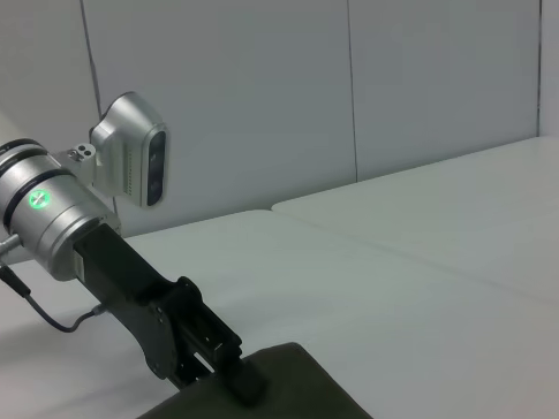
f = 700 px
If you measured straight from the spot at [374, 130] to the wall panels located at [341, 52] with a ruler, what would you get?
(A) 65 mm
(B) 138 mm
B
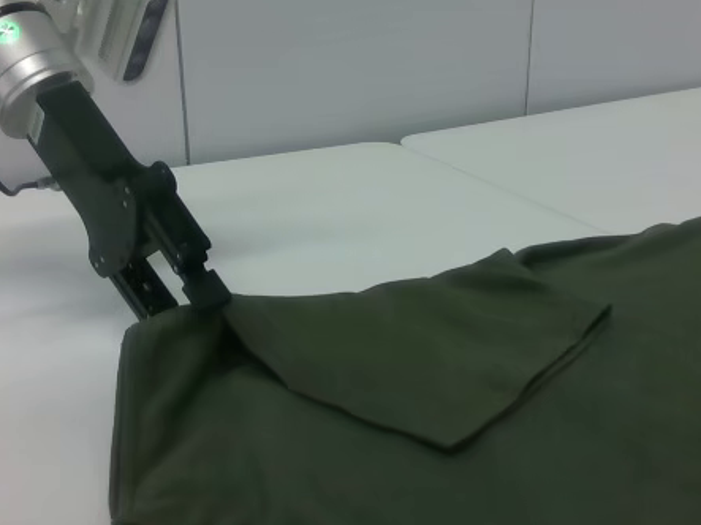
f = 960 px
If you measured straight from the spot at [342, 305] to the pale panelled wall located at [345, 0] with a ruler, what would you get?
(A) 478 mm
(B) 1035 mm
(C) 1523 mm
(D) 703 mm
A
